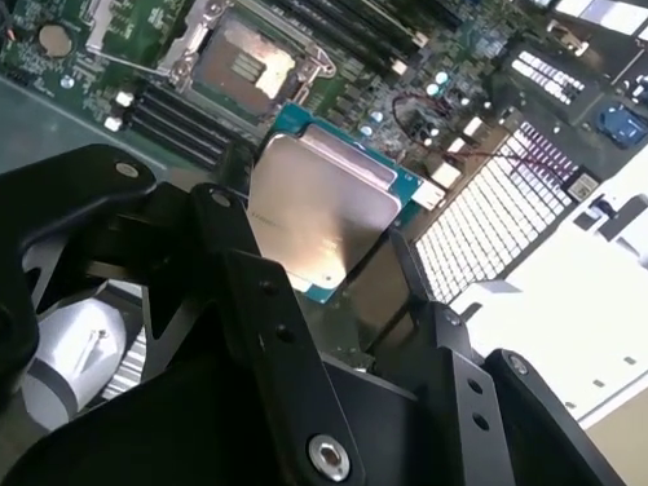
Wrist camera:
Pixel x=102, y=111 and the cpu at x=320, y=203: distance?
About 26.8 centimetres, straight-line.

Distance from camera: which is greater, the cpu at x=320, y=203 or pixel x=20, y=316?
My answer is the cpu at x=320, y=203.

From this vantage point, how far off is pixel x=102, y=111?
It's about 34.6 centimetres away.

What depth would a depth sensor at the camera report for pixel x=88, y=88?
Roughly 33.7 centimetres from the viewpoint.

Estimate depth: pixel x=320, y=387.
It's about 7.3 centimetres away.

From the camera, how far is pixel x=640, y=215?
Depth: 39.0 centimetres.

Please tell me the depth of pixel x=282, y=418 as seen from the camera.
Its depth is about 6.5 centimetres.

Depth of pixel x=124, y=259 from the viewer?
Roughly 10.0 centimetres from the viewpoint.

